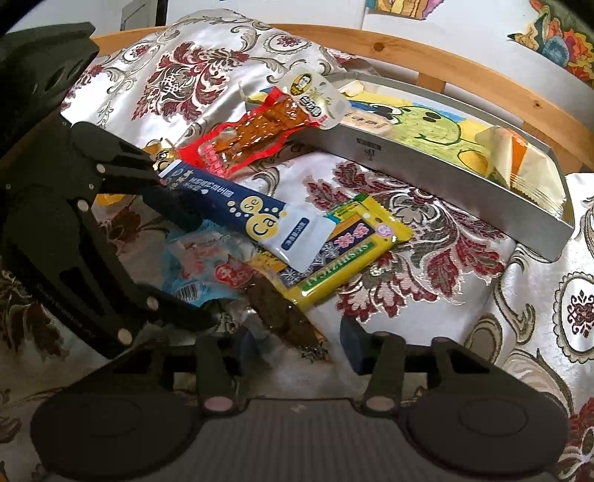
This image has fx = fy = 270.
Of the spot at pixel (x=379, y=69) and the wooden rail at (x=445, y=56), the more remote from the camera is the spot at pixel (x=379, y=69).
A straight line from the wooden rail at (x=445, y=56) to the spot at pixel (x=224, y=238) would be 43.5 centimeters long.
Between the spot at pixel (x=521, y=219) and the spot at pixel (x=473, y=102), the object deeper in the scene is the spot at pixel (x=473, y=102).
